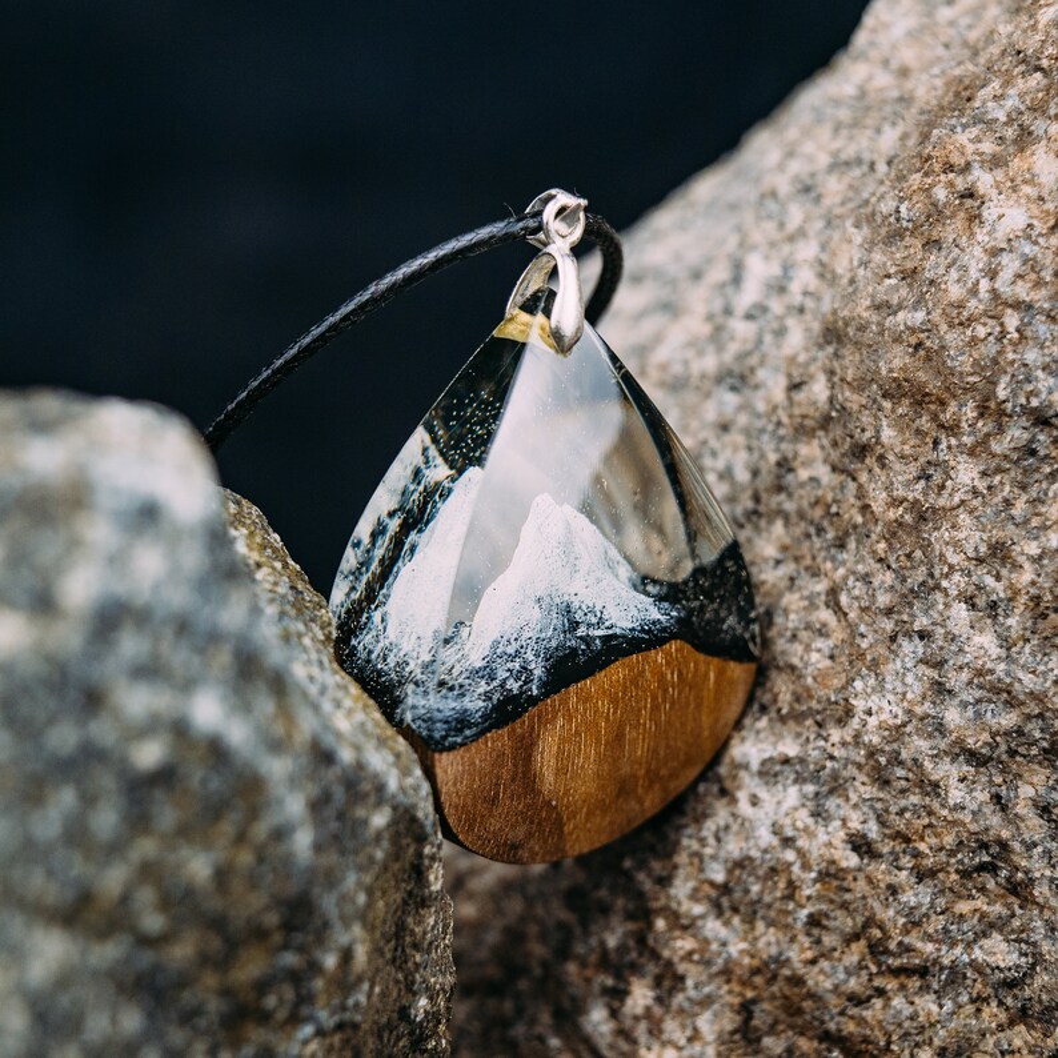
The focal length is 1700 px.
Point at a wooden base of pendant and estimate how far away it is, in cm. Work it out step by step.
Position in the image: (588, 756)
Edge pixels: (447, 828), (756, 668)
Apparent size = √((756 - 447)² + (828 - 668)²) = 348 px
True size ≈ 2.5 cm
Distance from the camera = focal length × true size / apparent size = 1700 × 2.5 / 348 = 12.2 cm
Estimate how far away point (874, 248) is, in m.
0.128
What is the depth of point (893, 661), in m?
0.124
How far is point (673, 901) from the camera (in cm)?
13.5
